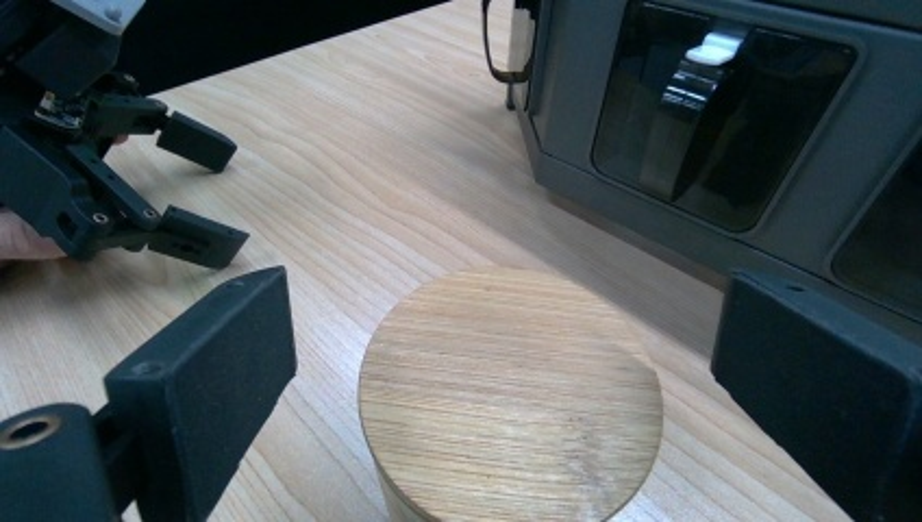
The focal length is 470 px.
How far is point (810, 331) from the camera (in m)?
0.073
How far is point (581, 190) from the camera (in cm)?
25.3
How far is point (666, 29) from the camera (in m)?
0.183
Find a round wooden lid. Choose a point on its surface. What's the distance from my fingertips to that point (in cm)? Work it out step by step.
Where the fingertips would meet: pixel (497, 296), depth ≈ 11.2 cm
Round wooden lid: pixel (509, 401), depth ≈ 10.1 cm
Forward = object depth − fingertip depth = 10.1 − 11.2 = -1.1 cm
Right of the fingertips ≈ 0.2 cm
Down from the fingertips ≈ 2.2 cm
Distance = √(forward² + right² + down²) = √((-1.1)² + 0.2² + 2.2²) = 2.5 cm
